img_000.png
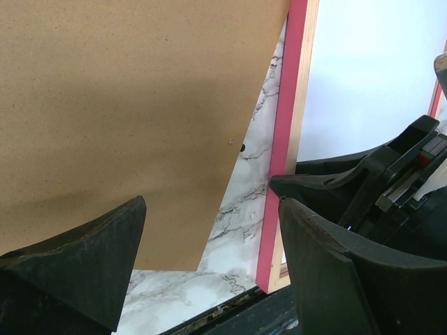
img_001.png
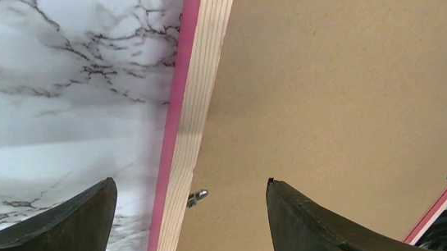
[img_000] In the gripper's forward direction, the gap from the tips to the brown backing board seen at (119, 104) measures 65 mm.
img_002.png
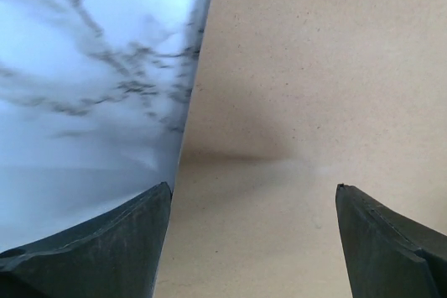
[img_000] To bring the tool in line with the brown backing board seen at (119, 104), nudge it left.
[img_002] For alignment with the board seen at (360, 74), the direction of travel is right.
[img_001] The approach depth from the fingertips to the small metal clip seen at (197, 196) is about 29 mm.
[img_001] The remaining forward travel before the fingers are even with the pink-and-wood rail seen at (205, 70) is 41 mm.
